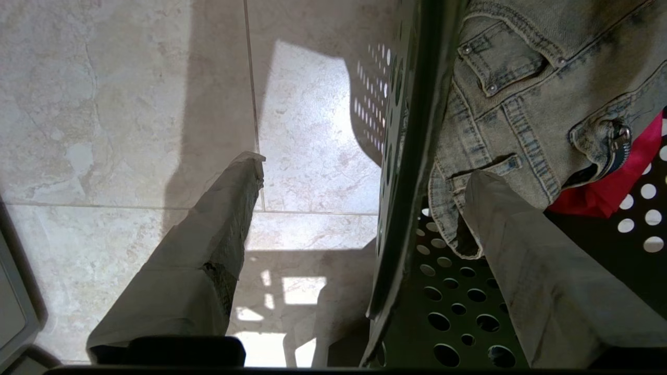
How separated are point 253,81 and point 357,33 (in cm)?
14.5

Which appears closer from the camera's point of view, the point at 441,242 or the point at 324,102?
the point at 441,242

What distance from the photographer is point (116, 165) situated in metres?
0.498

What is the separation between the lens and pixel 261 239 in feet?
1.737

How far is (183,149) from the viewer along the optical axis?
1.579 feet

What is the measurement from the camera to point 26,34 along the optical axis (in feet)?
1.429

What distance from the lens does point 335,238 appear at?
518 mm

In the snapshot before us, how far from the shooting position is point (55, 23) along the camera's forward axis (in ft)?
1.406

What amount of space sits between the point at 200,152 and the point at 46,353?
0.577 m

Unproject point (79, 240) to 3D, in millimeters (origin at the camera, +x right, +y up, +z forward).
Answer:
(-419, -80, 558)

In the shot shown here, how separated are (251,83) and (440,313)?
35.1 cm

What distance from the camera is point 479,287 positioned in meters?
0.306

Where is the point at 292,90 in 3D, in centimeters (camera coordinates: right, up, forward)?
(-5.1, 13.2, 44.0)

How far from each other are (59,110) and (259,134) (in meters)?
0.285

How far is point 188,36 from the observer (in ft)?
1.391

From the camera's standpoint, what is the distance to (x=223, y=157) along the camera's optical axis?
1.576 ft

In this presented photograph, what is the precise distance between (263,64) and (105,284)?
48.1 centimetres

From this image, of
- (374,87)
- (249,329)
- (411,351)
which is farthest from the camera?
(249,329)

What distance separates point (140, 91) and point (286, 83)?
20.1 cm

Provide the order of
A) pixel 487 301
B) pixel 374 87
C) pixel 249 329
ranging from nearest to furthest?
pixel 487 301, pixel 374 87, pixel 249 329

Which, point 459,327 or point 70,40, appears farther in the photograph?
point 70,40

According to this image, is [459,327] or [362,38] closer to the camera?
[459,327]

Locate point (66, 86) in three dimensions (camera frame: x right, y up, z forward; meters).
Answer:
(-0.361, 0.145, 0.457)
